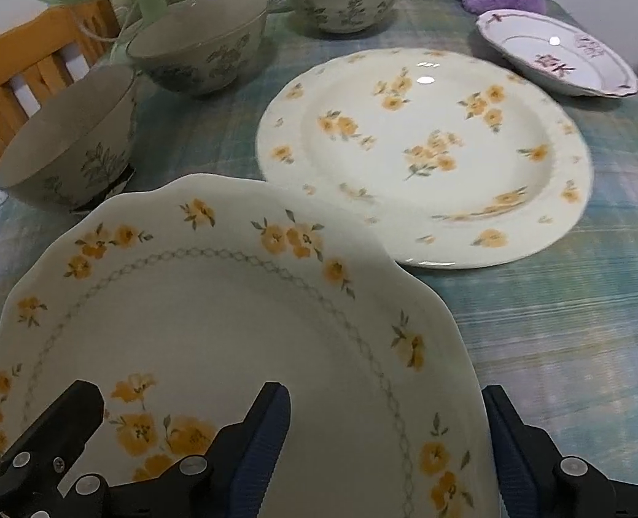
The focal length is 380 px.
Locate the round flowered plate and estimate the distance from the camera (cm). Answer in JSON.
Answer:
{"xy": [426, 149], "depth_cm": 23.4}

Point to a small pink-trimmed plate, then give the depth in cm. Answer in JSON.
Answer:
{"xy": [556, 52], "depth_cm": 31.1}

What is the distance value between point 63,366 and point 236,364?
8.8cm

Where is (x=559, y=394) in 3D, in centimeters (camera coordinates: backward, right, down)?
(-15.0, 11.7, 6.6)

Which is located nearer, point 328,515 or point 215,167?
point 328,515

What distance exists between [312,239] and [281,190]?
22 millimetres

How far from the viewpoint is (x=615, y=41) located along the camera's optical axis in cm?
47.7

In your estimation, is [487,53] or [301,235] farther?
[487,53]

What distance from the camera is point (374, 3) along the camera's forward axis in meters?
0.291

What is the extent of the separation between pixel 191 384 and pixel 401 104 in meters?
0.229

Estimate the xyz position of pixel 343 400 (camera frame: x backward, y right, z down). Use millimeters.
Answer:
(-121, 7, 47)

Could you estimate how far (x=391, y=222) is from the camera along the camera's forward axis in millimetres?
172

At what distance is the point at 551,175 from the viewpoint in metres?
0.182

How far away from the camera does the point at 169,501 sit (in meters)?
0.062

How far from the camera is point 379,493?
0.103 meters

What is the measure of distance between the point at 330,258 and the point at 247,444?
0.068 meters

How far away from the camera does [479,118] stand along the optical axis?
0.242 metres

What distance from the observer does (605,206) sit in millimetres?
205

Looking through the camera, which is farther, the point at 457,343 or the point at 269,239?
the point at 269,239
